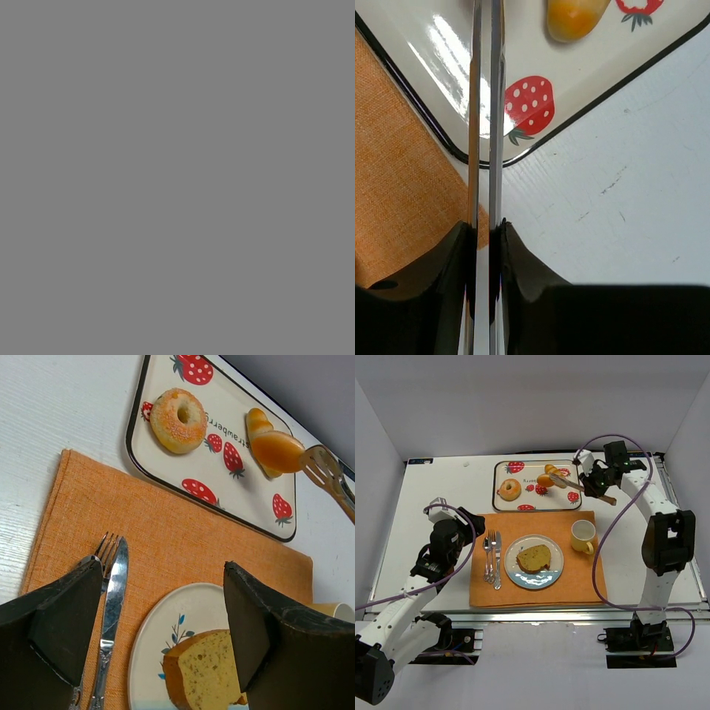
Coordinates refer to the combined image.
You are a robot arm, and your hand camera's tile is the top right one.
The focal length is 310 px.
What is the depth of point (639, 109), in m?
0.27
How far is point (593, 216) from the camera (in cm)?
28.7
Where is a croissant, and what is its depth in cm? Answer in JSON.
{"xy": [573, 16], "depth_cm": 22.3}
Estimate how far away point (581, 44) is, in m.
0.25
